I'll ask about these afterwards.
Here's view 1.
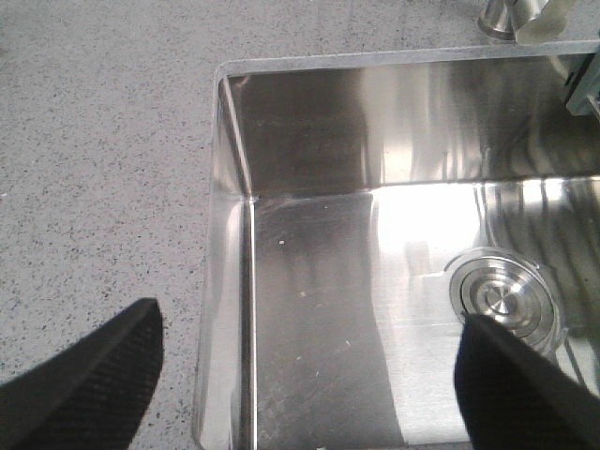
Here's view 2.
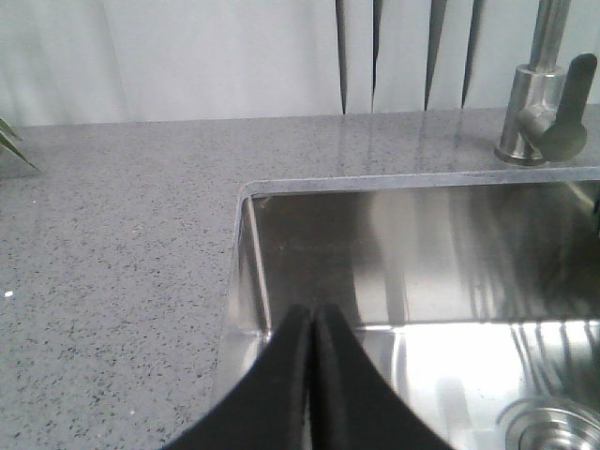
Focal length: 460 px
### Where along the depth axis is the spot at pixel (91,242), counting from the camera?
Roughly 0.380 metres

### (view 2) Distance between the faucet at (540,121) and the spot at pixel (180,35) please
Roughly 0.409 metres

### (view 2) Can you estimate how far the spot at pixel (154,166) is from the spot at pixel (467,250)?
Roughly 0.351 metres

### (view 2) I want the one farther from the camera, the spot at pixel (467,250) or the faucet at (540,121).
The spot at pixel (467,250)

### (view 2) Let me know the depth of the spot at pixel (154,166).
Roughly 0.494 metres

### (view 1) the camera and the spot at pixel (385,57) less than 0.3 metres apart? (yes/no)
No

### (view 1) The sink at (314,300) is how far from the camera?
Roughly 0.515 metres

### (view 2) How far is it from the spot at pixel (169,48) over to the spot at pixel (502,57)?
Roughly 0.414 metres

